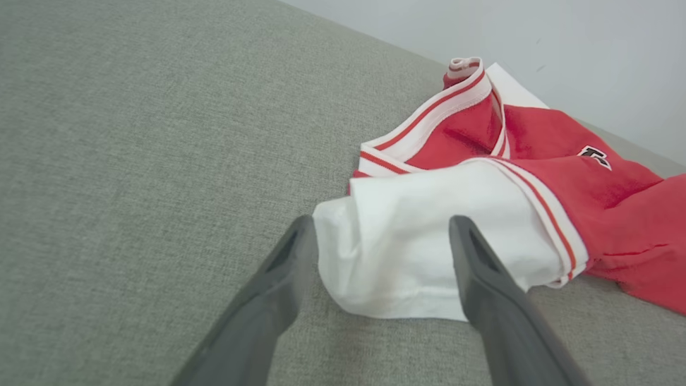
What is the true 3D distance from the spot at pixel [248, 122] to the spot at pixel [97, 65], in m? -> ~0.087 meters
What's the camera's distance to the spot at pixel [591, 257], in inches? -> ~6.2 inches
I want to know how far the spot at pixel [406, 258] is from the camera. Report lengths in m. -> ~0.131 meters
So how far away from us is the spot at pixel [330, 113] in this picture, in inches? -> ~8.8 inches
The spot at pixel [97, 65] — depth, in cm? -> ~19.7 centimeters
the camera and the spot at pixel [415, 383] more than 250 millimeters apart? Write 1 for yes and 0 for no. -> 0
